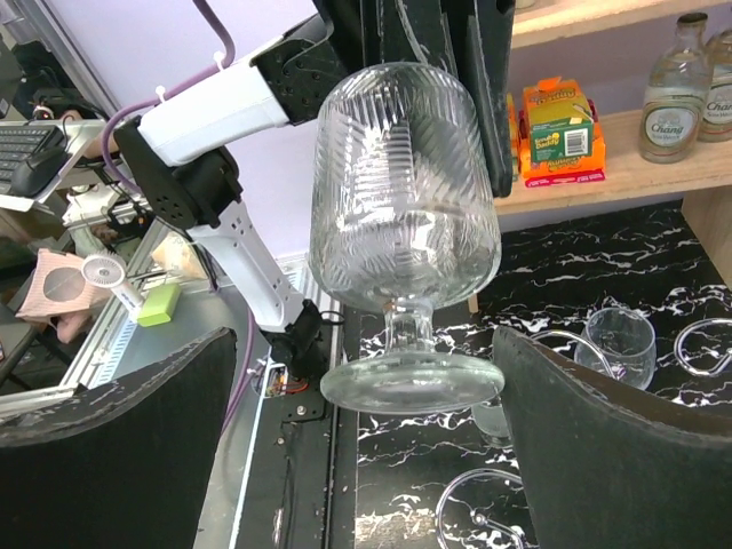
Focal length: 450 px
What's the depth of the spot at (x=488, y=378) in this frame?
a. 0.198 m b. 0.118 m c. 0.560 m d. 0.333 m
b. 0.118 m
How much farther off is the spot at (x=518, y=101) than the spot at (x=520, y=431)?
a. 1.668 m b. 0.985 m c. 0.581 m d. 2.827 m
c. 0.581 m
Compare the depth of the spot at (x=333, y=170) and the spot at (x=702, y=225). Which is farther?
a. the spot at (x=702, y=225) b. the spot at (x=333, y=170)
a. the spot at (x=702, y=225)
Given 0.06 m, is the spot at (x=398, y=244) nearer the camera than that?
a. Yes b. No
b. No
